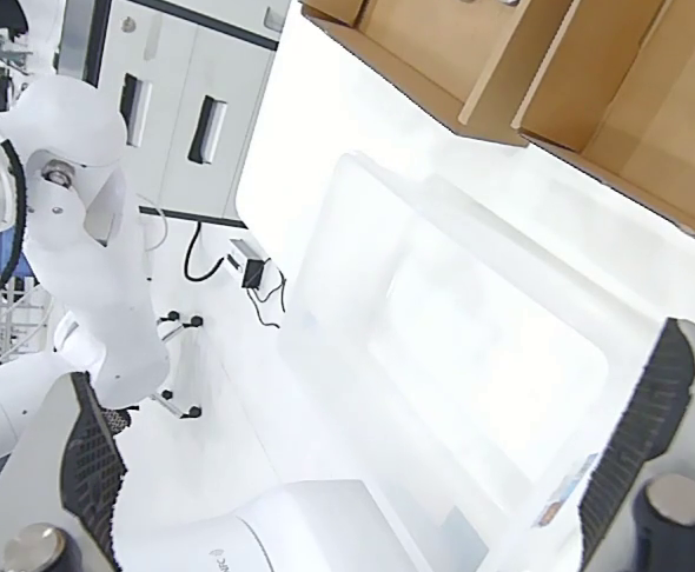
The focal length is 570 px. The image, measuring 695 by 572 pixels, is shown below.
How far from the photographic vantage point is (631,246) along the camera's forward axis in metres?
0.35

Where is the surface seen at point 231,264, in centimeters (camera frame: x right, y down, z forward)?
(-62.8, -9.5, 295.9)

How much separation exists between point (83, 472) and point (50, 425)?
0.43 inches

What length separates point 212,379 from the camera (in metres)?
3.13

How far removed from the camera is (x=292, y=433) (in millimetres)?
2320

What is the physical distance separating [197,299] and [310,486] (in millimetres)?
2944

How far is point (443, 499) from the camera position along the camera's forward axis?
1.431 ft

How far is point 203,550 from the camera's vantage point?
467mm

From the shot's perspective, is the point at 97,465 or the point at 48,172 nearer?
the point at 97,465

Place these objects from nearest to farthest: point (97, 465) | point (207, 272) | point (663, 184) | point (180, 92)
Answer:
point (97, 465) → point (663, 184) → point (180, 92) → point (207, 272)

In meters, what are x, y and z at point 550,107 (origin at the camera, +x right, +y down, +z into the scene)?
(0.122, -0.110, 0.354)

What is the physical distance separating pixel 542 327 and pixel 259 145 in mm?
552

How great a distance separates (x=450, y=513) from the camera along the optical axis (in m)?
0.42

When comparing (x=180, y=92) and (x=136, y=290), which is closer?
(x=136, y=290)

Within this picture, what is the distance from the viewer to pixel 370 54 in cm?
53.2

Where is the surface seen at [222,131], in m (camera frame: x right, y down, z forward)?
(-0.234, -0.269, 1.050)

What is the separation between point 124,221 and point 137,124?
21.77 inches

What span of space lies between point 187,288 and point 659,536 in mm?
3540

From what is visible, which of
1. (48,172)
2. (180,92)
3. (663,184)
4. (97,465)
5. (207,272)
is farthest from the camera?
(207,272)

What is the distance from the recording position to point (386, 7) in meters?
0.60

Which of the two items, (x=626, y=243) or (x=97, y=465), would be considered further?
(x=626, y=243)

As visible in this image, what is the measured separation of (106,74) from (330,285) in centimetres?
62.6

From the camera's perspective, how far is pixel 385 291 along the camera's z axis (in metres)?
0.55
